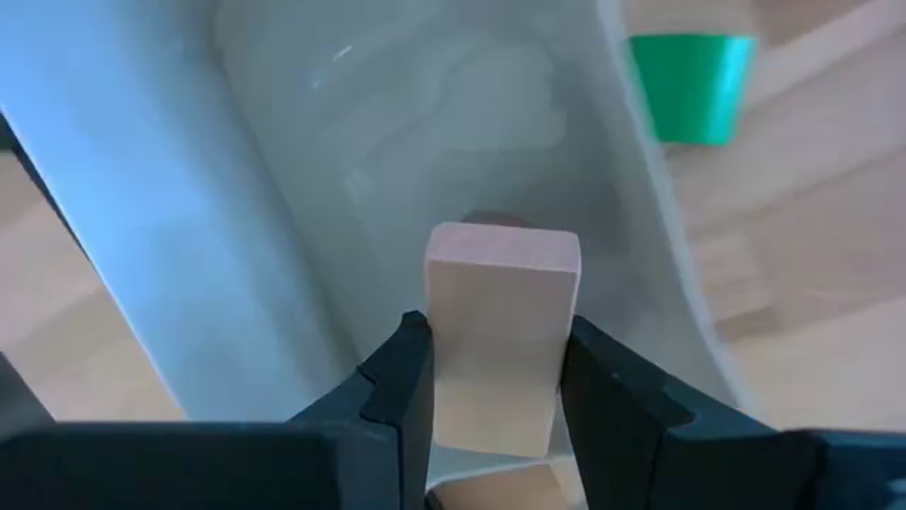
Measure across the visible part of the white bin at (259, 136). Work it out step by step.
Real size: about 18.3 cm
Edges: (62, 210), (674, 210)
Apparent size = 674 - 62 = 612 px
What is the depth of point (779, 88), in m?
0.145
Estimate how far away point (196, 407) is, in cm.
12.9
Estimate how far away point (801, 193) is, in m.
0.152
